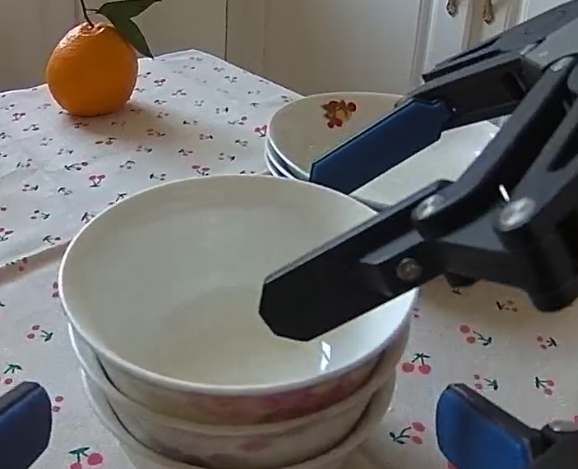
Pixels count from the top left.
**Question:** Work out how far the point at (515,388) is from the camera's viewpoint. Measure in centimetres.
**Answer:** 27.9 centimetres

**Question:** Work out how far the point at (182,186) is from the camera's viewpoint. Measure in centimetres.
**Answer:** 22.8 centimetres

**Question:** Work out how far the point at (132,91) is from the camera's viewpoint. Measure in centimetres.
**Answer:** 52.7 centimetres

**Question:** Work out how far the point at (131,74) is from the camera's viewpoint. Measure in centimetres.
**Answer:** 50.9 centimetres

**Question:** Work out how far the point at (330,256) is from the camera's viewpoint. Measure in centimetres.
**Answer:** 13.5 centimetres

